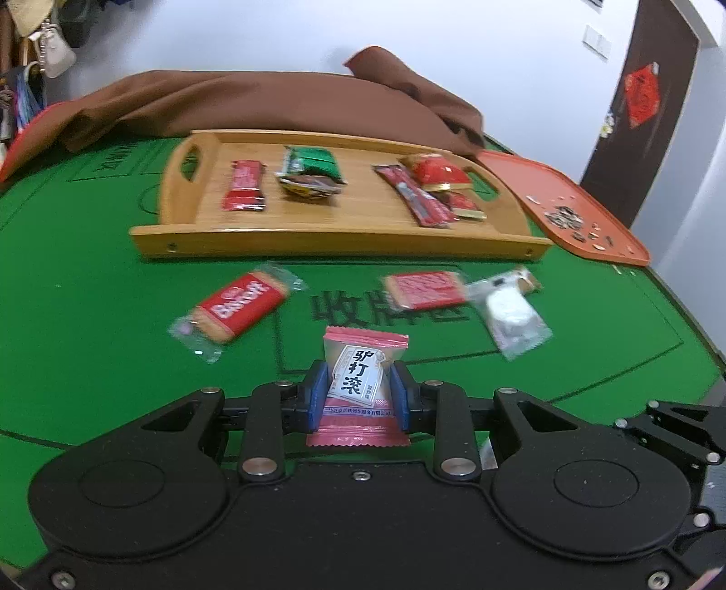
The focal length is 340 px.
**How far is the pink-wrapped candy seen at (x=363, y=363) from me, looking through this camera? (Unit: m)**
approx. 0.151 m

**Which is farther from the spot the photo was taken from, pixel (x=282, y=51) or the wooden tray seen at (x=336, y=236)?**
pixel (x=282, y=51)

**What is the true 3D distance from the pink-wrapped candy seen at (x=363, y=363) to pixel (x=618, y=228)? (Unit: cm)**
approx. 60.1 cm

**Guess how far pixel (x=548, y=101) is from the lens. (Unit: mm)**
approx. 1039 mm

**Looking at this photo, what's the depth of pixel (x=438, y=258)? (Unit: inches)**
approx. 11.5 in

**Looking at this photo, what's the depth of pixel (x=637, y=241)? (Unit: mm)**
approx. 455 mm

